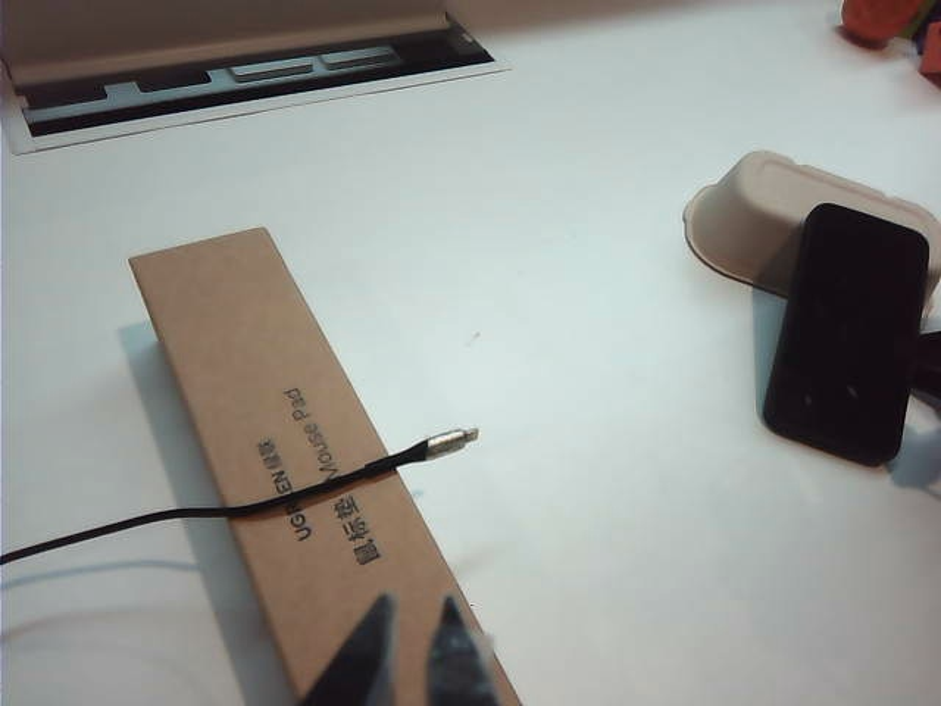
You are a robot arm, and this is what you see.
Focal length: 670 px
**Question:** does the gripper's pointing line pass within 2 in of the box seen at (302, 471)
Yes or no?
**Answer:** no

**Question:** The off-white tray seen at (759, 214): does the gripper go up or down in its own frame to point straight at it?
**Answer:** down

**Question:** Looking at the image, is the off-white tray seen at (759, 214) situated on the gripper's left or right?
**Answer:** right

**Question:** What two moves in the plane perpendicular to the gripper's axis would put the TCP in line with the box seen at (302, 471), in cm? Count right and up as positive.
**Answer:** (-6.4, -9.0)

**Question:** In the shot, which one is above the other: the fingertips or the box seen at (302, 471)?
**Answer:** the box seen at (302, 471)

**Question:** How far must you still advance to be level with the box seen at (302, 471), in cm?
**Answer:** 14.5

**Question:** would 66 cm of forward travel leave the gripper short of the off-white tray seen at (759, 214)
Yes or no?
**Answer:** no

